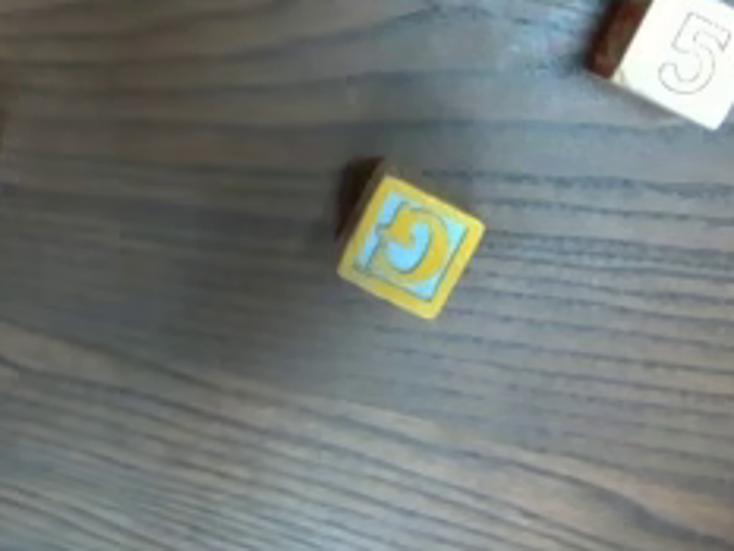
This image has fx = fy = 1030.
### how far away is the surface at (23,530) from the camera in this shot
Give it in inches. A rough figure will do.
13 inches

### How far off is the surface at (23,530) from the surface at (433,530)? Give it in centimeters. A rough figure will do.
13 centimeters

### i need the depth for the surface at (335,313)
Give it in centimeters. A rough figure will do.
30 centimeters

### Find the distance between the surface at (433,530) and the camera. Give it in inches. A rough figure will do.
13 inches

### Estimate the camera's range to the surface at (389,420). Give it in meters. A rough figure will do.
0.31 meters

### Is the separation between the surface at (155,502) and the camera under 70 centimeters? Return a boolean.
True

